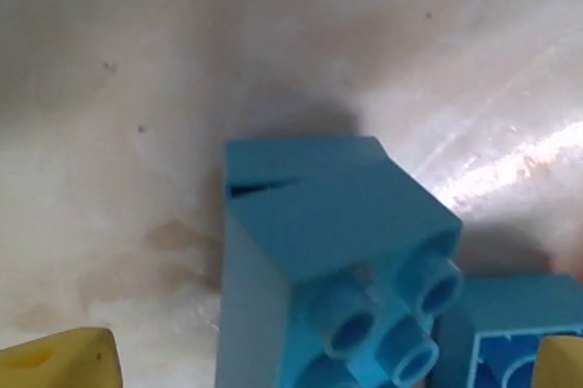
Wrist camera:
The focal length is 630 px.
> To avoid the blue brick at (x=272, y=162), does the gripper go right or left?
Right
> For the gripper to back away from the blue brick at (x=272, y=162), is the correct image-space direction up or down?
Down
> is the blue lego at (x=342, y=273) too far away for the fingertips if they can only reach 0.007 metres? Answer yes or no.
Yes
